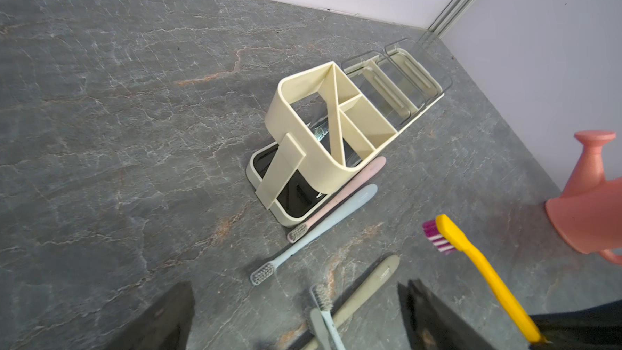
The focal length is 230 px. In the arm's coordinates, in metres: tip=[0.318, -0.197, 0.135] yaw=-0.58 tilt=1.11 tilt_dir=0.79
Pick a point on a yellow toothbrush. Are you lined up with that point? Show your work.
Yellow toothbrush: pixel (444, 232)
Going straight down, the gripper lands at: (238, 314)
Offset right in the image ≈ 0.098 m
Offset up in the image ≈ 0.035 m
Image right, in the arm's axes = (cos(yaw), sin(yaw)) = (cos(-0.58), sin(-0.58)) = (0.836, -0.548)
Image up, in the arm's axes = (-sin(yaw), cos(yaw)) = (0.548, 0.836)
Move = offset right · image right + offset up · image up = 0.098 · (0.836, -0.548) + 0.035 · (0.548, 0.836) = (0.101, -0.024) m
Goal = tip + move = (0.318, -0.197) + (0.101, -0.024) = (0.419, -0.221) m
Length of the move = √(0.101² + (-0.024)²) = 0.104 m
Lined up (within 0.02 m)? 0.104 ≥ 0.02, so no
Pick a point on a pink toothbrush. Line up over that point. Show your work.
Pink toothbrush: pixel (300, 234)
Going straight down, the gripper lands at: (238, 314)
Offset right in the image ≈ 0.052 m
Offset up in the image ≈ 0.064 m
Image right, in the arm's axes = (cos(yaw), sin(yaw)) = (cos(-0.58), sin(-0.58)) = (0.836, -0.548)
Image up, in the arm's axes = (-sin(yaw), cos(yaw)) = (0.548, 0.836)
Move = offset right · image right + offset up · image up = 0.052 · (0.836, -0.548) + 0.064 · (0.548, 0.836) = (0.079, 0.025) m
Goal = tip + move = (0.318, -0.197) + (0.079, 0.025) = (0.397, -0.172) m
Length of the move = √(0.079² + 0.025²) = 0.083 m
Lined up to begin with (within 0.02 m)? 0.083 ≥ 0.02, so no
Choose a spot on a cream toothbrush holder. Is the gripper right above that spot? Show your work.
Cream toothbrush holder: pixel (300, 169)
Going straight down, the gripper lands at: (238, 314)
Offset right in the image ≈ 0.019 m
Offset up in the image ≈ 0.079 m
Image right, in the arm's axes = (cos(yaw), sin(yaw)) = (cos(-0.58), sin(-0.58)) = (0.836, -0.548)
Image up, in the arm's axes = (-sin(yaw), cos(yaw)) = (0.548, 0.836)
Move = offset right · image right + offset up · image up = 0.019 · (0.836, -0.548) + 0.079 · (0.548, 0.836) = (0.059, 0.056) m
Goal = tip + move = (0.318, -0.197) + (0.059, 0.056) = (0.377, -0.141) m
Length of the move = √(0.059² + 0.056²) = 0.081 m
Lined up (within 0.02 m)? 0.081 ≥ 0.02, so no
